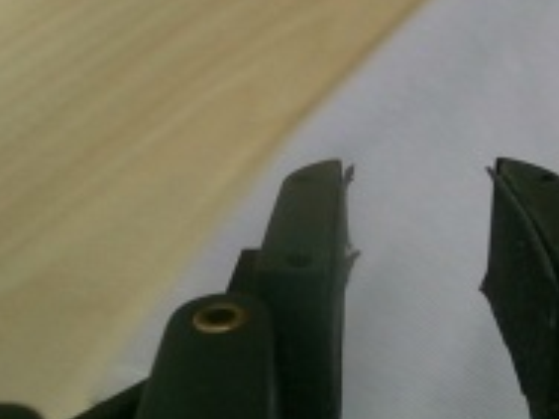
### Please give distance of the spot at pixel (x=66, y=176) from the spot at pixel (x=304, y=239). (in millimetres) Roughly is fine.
112 millimeters

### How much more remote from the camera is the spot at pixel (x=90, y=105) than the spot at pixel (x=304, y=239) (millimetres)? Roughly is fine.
106 millimeters

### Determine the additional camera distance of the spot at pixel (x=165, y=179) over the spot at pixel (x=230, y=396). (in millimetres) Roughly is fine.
120 millimeters

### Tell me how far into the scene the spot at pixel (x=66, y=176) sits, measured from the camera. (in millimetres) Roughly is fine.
177 millimeters

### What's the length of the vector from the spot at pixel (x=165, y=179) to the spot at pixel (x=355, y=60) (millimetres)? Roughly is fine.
73 millimeters

